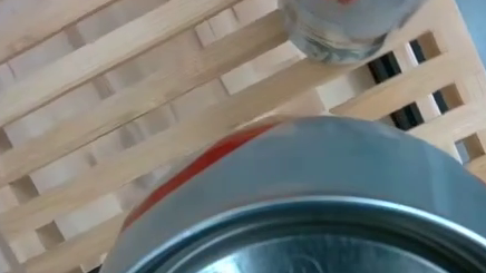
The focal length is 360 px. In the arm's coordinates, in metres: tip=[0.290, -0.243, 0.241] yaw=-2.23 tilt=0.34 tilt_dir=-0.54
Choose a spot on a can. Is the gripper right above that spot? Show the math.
Can: pixel (323, 257)
Spot straight below the gripper: (308, 238)
Offset right in the image ≈ -0.001 m
Offset up in the image ≈ 0.008 m (as if seen from straight overhead; perspective puts the point's pixel below the landing spot)
Image right, in the arm's axes = (cos(yaw), sin(yaw)) = (cos(-2.23), sin(-2.23)) = (-0.612, -0.790)
Image up, in the arm's axes = (-sin(yaw), cos(yaw)) = (0.790, -0.612)
Move = offset right × image right + offset up × image up = -0.001 × (-0.612, -0.790) + 0.008 × (0.790, -0.612) = (0.007, -0.004) m
New position = tip + move = (0.290, -0.243) + (0.007, -0.004) = (0.297, -0.247) m
Length of the move = √(0.007² + (-0.004)²) = 0.008 m
Lined up (within 0.02 m)? 0.008 < 0.02, so yes
